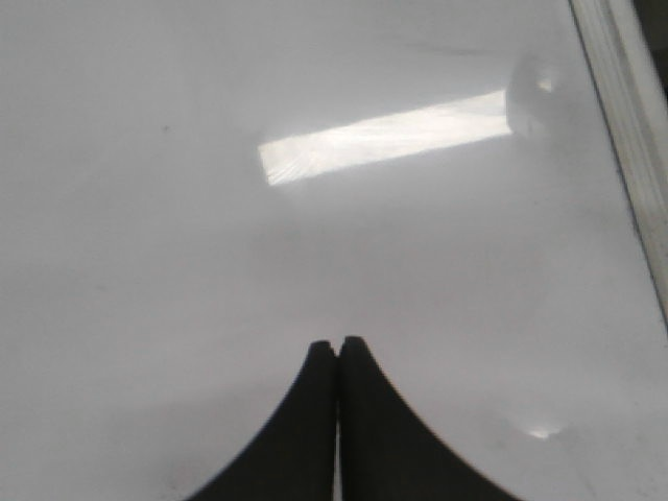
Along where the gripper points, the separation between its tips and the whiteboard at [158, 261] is 8.4 cm.
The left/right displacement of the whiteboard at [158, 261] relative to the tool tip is 6.9 cm left.
